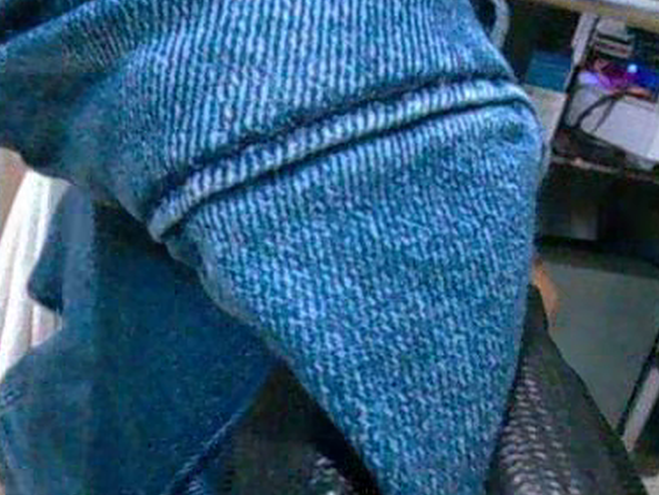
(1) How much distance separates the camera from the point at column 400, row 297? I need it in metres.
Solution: I'd say 0.061 metres.
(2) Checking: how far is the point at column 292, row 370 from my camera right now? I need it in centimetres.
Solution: Approximately 6.6 centimetres.
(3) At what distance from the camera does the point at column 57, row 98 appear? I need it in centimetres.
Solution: About 8.4 centimetres from the camera.
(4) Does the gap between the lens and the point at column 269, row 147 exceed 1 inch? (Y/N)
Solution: Y
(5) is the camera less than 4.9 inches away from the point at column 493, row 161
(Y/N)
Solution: Y
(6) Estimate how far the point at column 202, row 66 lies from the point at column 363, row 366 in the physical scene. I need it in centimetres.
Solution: About 3.4 centimetres.
